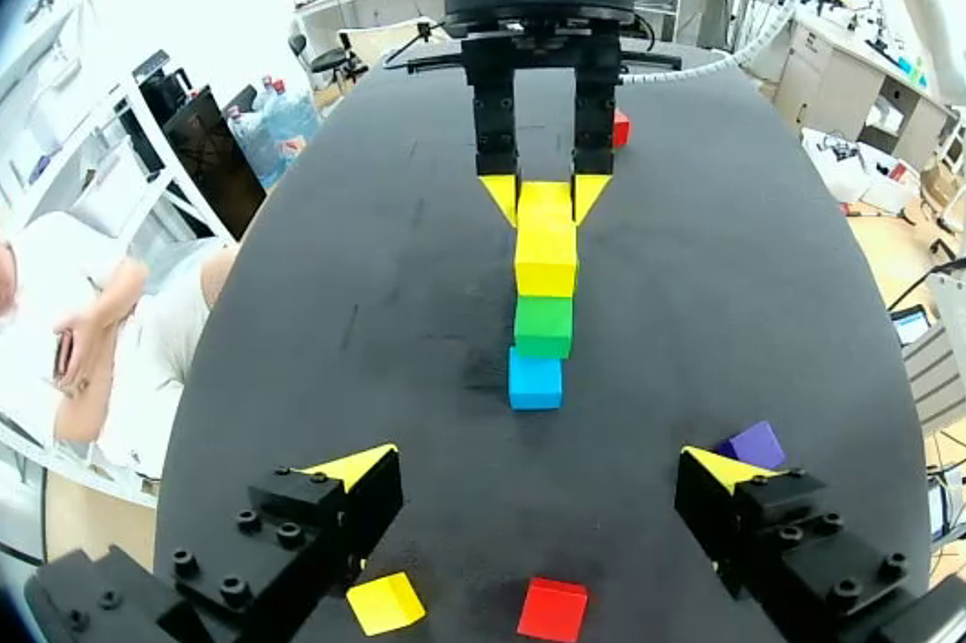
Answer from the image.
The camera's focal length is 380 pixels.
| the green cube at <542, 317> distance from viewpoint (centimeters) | 20.5 |
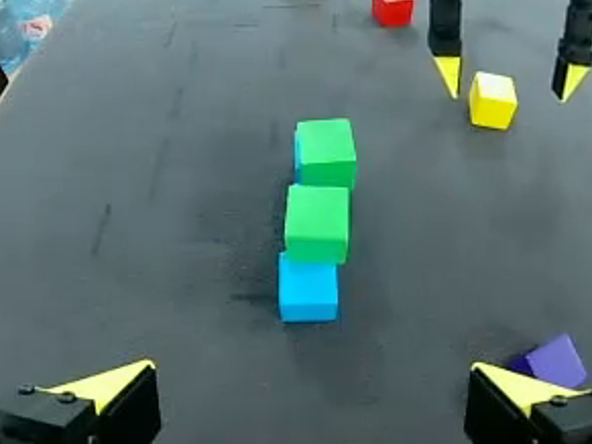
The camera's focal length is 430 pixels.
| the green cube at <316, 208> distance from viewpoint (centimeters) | 20.9 |
